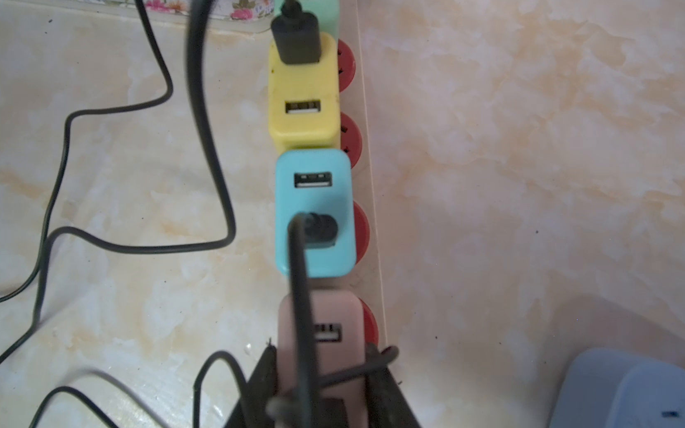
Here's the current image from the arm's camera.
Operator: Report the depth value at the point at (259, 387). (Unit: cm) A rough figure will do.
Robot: 7
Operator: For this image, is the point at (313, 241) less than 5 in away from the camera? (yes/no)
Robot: yes
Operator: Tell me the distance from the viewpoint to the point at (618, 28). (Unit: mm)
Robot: 218
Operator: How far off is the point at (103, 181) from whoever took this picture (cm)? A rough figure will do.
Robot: 16
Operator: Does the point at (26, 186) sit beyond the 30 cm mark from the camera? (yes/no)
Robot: no
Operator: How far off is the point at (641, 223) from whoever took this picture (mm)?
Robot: 189
